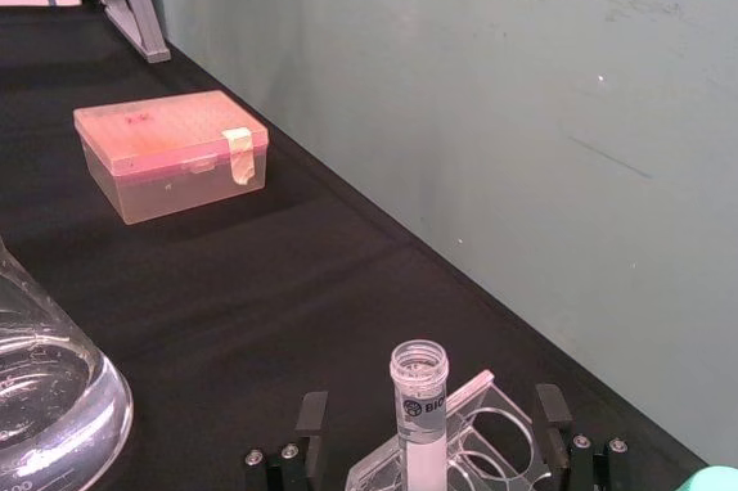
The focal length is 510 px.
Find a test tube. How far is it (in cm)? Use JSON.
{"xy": [418, 361], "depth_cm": 16.3}
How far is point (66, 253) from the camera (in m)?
0.326
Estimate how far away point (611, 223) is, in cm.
66.4
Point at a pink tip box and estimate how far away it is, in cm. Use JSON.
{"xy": [167, 156], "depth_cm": 34.9}
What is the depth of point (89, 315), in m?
0.293
